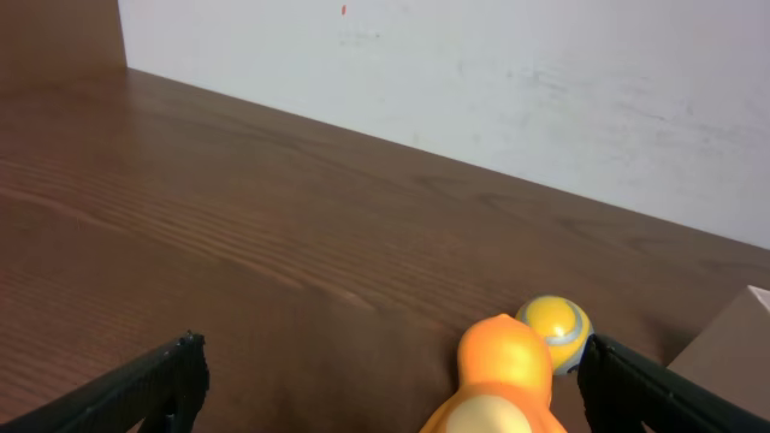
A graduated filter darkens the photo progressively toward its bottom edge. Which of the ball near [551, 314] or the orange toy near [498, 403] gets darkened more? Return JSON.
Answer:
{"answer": "the orange toy"}
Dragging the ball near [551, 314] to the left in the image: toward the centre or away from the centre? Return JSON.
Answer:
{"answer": "toward the centre"}
